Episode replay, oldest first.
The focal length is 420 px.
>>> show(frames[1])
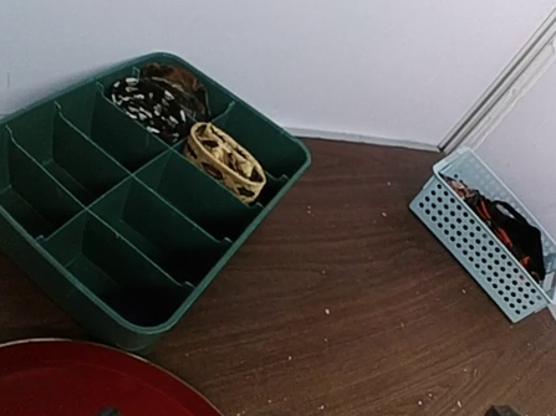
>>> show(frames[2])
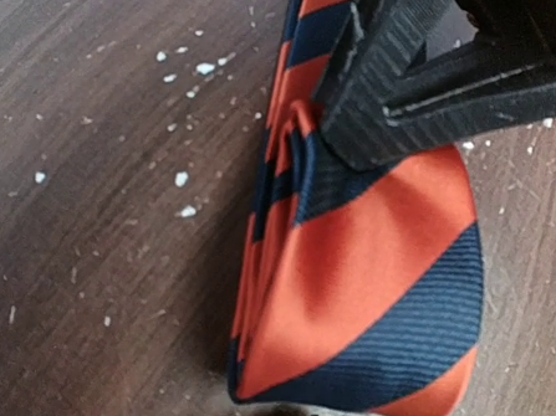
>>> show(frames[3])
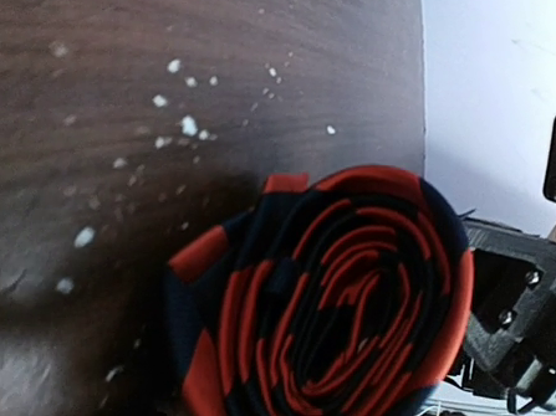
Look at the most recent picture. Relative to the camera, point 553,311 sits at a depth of 15.3cm.
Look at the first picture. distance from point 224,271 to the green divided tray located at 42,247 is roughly 19.2cm
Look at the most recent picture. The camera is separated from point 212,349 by 9.0cm.
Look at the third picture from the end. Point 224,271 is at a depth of 42.5cm.
